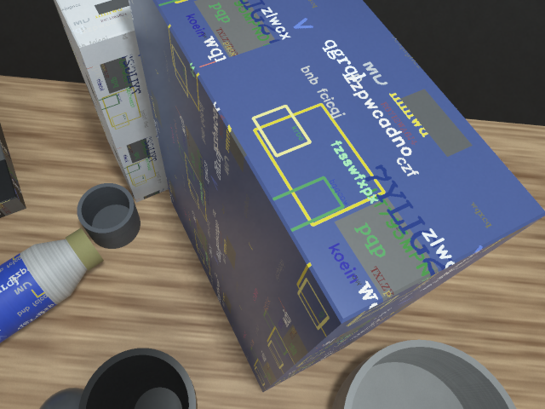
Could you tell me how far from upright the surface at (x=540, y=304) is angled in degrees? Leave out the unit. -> 90
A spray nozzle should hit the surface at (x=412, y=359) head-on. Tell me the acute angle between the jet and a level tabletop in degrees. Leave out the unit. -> 6
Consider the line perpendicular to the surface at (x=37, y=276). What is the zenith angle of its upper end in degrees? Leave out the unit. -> 22
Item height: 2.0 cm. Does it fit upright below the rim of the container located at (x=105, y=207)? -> Yes
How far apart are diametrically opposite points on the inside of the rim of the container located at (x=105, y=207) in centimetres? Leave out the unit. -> 3.6
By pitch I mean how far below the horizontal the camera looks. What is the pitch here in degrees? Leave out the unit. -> 63
